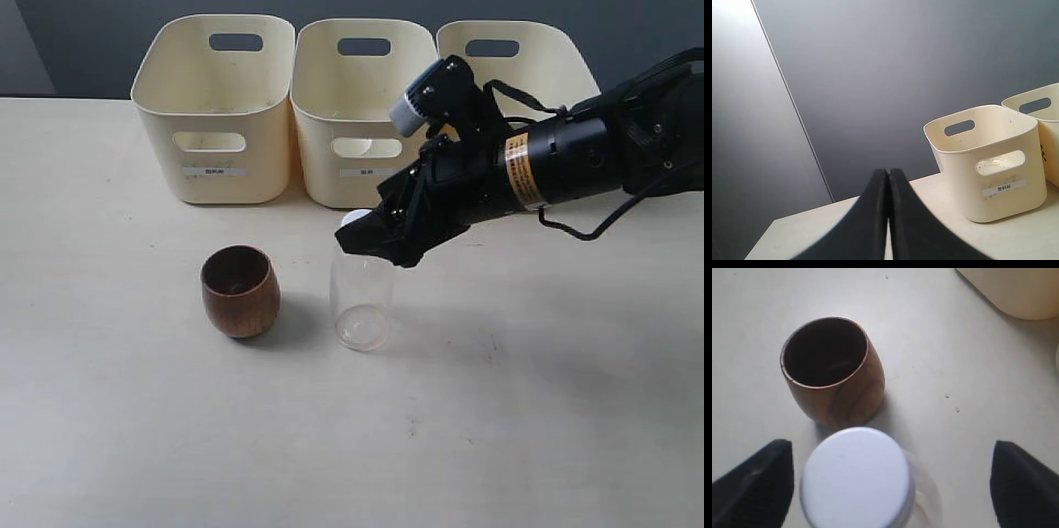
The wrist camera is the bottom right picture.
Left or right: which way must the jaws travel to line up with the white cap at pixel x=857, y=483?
left
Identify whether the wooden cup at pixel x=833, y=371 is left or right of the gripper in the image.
left
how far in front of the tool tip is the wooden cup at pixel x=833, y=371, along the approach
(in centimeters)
17.6 centimetres
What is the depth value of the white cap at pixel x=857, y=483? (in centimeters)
11.3 centimetres
